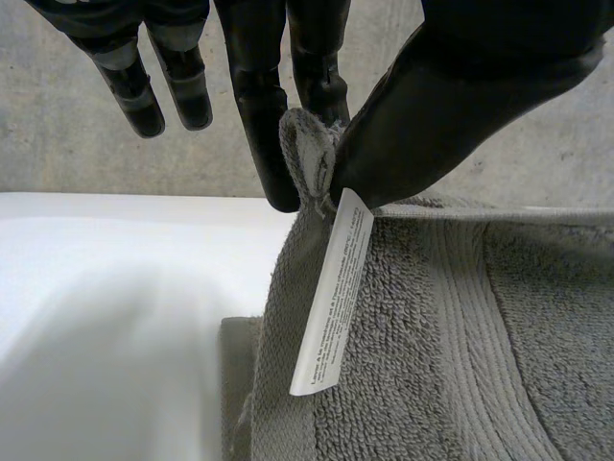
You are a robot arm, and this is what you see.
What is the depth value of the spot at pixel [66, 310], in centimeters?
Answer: Estimated at 21.6 centimeters.
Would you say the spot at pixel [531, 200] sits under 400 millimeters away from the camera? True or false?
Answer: False.
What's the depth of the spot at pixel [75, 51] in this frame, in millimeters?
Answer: I'd say 468 millimeters.
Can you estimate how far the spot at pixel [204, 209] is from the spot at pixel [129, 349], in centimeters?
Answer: It comes to 29.7 centimeters.
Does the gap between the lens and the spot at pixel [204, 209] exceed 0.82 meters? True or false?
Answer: False.
